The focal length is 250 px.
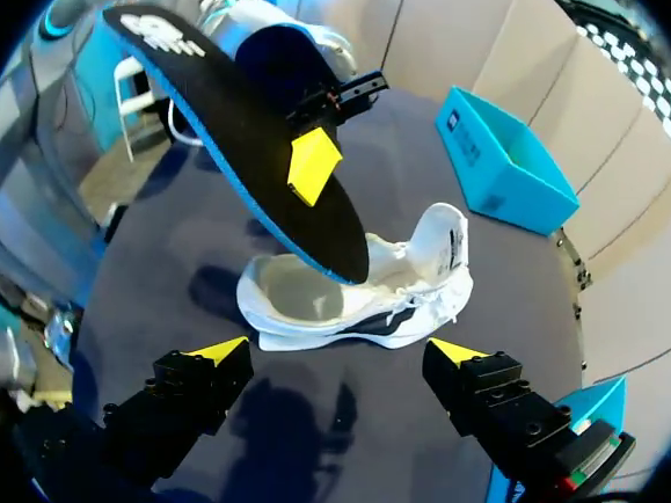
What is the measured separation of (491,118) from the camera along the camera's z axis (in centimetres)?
56.0

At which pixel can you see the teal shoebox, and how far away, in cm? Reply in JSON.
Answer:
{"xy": [507, 166], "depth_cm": 32.9}

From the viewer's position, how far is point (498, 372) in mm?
59

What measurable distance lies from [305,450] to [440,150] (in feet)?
2.15

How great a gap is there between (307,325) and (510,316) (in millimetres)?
353

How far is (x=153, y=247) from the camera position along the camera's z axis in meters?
0.29

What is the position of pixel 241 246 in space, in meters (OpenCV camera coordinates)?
(-0.129, -0.007, 0.319)

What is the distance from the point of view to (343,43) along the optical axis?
211 mm

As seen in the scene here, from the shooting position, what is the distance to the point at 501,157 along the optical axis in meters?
0.34

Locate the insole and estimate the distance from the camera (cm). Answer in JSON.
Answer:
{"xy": [240, 132], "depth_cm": 9.5}

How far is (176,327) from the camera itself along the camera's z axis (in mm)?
247

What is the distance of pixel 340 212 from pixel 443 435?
0.30 metres

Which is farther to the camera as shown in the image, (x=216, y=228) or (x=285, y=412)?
(x=216, y=228)

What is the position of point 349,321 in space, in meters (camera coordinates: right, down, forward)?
(0.012, 0.060, 0.203)

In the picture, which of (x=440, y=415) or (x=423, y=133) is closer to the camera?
(x=440, y=415)

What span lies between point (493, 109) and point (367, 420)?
32.35 inches

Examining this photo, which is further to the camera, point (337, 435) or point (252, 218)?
point (252, 218)

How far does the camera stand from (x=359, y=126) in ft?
1.72

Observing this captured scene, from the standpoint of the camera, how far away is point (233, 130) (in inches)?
3.59
